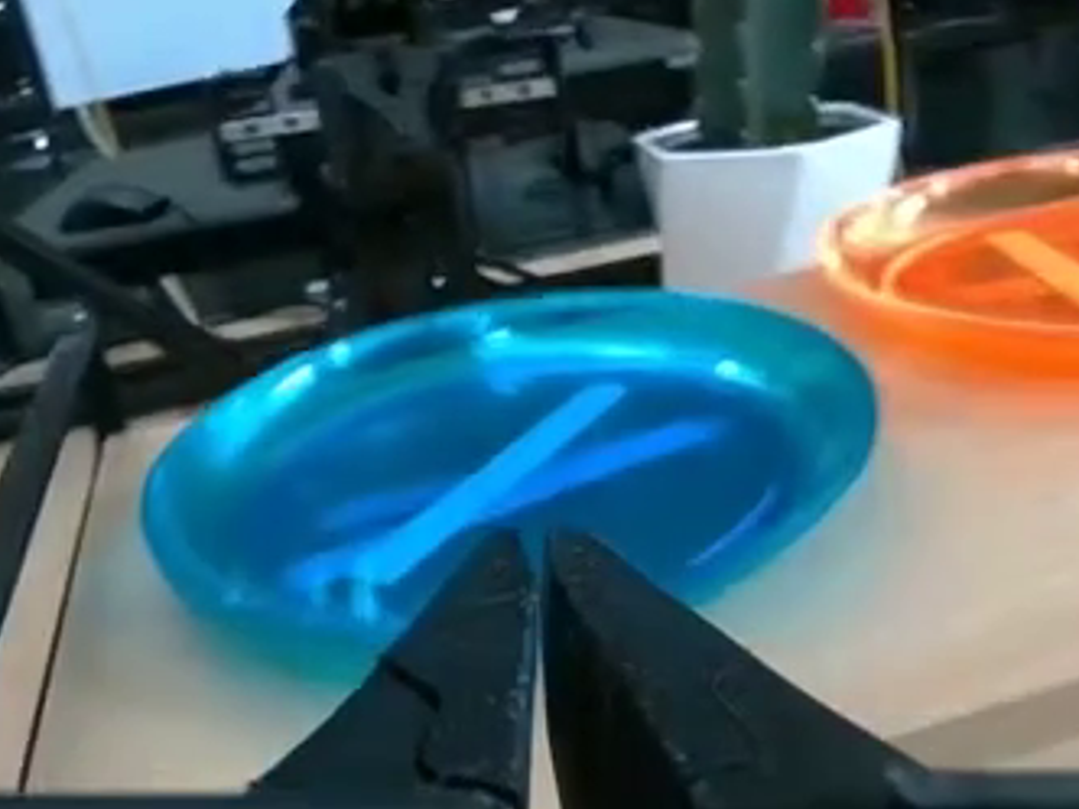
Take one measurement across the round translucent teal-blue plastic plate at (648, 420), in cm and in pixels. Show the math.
Actual size: about 14.8 cm
Opposite edges: (145, 510), (876, 413)
Size in pixels = sqrt((876 - 145)^2 + (510 - 413)^2) = 737 px
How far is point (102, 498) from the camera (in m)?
0.27
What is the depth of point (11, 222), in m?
0.73
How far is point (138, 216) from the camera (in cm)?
111.6
